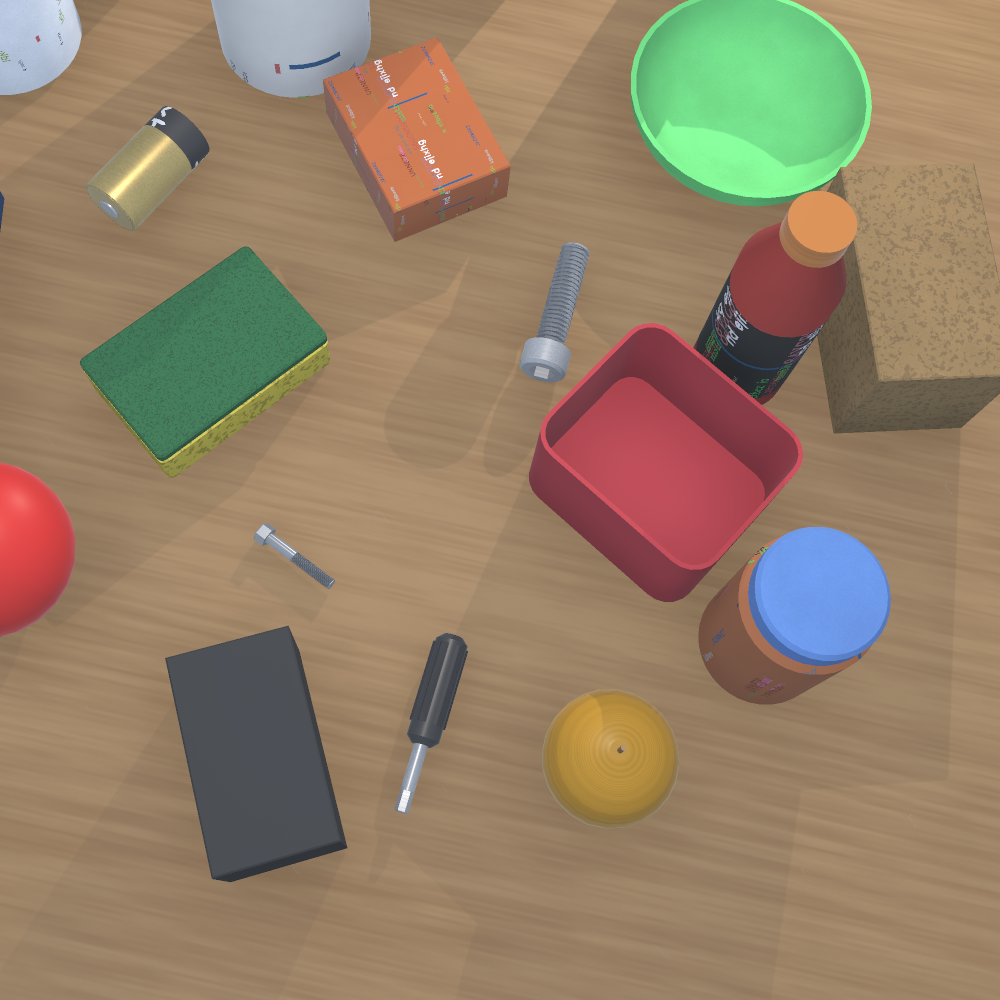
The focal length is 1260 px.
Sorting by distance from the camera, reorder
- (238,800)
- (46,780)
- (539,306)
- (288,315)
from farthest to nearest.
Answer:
(539,306) > (288,315) > (46,780) > (238,800)

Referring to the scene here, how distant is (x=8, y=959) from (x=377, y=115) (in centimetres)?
45.3

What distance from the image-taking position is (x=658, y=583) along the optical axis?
61.0 cm

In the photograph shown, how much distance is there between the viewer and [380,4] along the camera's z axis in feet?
2.408

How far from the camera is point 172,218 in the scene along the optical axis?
682mm

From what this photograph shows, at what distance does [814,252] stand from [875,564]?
13.5 centimetres

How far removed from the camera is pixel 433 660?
0.601 m

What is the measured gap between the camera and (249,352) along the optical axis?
0.626 meters

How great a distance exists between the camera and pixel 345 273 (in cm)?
67.8

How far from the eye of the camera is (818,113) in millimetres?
716

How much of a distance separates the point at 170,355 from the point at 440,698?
21.5 cm

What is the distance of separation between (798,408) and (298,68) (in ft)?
1.069

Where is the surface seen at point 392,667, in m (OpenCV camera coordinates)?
(-0.052, 0.082, 0.613)

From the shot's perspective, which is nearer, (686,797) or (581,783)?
(581,783)

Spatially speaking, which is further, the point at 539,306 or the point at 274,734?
the point at 539,306

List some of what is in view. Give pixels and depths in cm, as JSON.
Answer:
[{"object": "bowl", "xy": [749, 99], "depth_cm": 72.5}, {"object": "box", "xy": [913, 302], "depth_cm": 61.5}]

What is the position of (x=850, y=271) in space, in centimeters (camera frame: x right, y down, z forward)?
(17.6, -11.5, 63.1)

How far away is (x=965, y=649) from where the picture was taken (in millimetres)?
635
